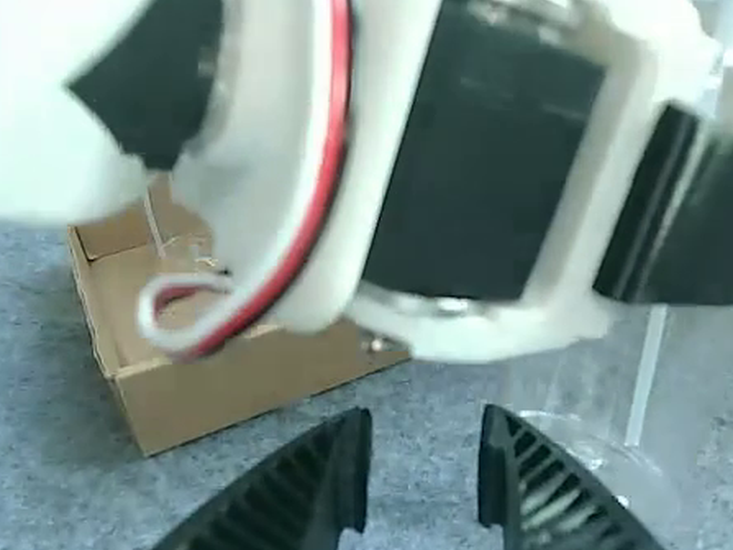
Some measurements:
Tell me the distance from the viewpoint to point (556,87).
7.4 centimeters from the camera.
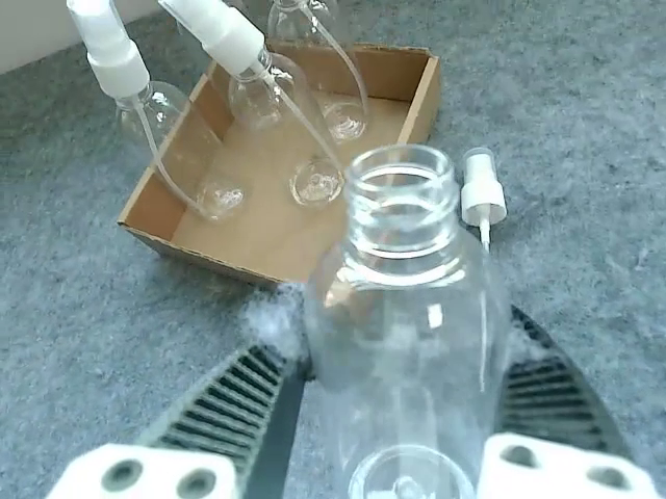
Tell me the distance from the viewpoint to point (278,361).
10.9 centimeters from the camera.
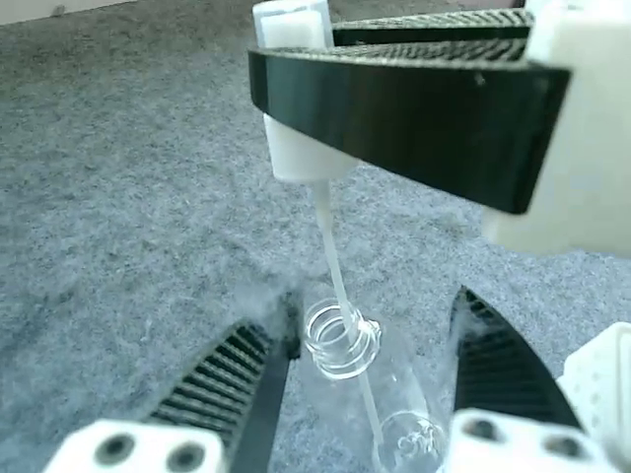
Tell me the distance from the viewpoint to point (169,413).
8.2 centimeters from the camera.
